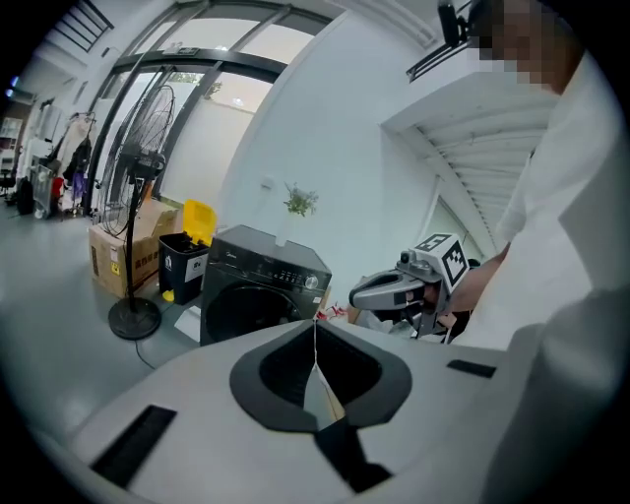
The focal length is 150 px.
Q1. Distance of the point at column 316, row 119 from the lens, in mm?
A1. 1162 mm

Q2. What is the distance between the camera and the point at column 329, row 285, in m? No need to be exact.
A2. 1.62 m

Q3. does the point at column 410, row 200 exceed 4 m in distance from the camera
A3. no

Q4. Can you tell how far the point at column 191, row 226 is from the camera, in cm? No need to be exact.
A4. 113 cm

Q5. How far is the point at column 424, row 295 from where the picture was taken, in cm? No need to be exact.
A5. 18 cm

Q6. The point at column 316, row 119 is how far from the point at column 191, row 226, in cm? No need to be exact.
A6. 156 cm

